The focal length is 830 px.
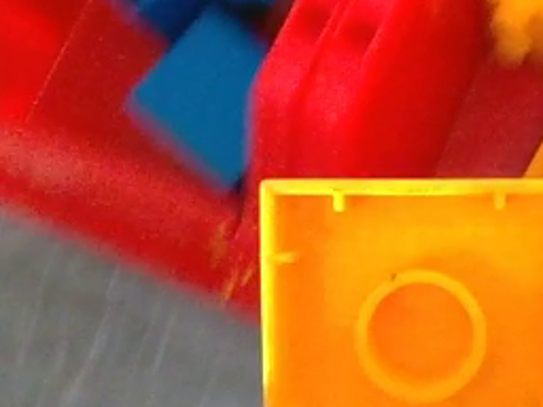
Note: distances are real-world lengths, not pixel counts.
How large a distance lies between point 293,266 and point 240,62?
135 millimetres

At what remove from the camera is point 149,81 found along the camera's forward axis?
218 millimetres

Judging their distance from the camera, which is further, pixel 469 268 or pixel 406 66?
pixel 406 66

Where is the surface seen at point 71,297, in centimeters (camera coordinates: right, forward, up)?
(-5.4, 24.7, -2.6)

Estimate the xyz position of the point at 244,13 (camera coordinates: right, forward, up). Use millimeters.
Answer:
(-6, 221, 50)

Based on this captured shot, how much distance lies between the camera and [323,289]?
0.08 m

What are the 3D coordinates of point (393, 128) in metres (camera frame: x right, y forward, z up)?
(0.026, 0.173, 0.016)

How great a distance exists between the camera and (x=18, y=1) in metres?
0.24

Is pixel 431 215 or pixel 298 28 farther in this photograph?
pixel 298 28

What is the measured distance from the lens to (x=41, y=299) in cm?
24.9

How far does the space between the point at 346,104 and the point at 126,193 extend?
0.07 metres

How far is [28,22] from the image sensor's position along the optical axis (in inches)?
9.85

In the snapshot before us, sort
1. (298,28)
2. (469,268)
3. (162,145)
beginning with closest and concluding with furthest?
1. (469,268)
2. (298,28)
3. (162,145)

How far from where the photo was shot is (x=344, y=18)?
155 millimetres

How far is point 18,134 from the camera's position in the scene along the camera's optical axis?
21.0 centimetres

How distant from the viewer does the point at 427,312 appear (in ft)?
0.26

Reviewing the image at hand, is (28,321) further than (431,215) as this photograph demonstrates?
Yes

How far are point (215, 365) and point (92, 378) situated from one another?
0.04 m

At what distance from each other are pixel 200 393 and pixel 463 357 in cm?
15.7

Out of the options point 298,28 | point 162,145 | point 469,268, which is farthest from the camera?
point 162,145

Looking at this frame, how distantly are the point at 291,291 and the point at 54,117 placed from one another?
0.19 meters

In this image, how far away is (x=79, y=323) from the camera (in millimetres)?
244

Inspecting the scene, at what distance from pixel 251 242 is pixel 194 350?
59mm
